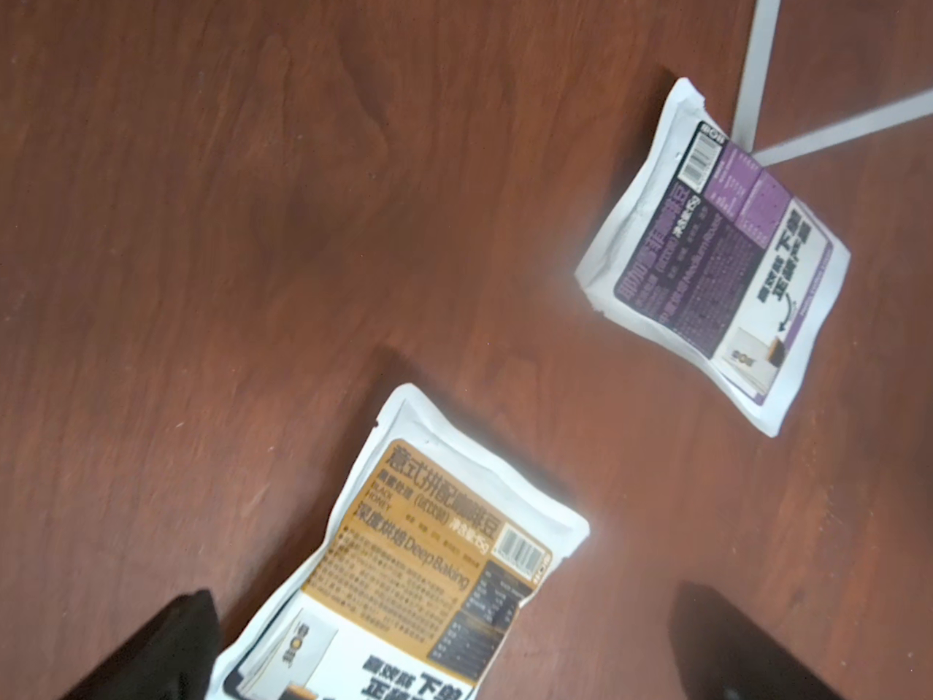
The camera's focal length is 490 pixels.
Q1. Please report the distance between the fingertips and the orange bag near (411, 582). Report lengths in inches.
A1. 3.2 inches

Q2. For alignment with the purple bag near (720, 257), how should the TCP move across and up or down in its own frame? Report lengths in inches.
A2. 4.4 inches to the right, then 0.8 inches up

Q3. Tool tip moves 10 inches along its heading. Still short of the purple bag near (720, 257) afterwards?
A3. no

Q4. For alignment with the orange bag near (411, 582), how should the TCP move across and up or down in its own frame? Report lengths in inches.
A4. 0.5 inches to the left, then 2.4 inches down

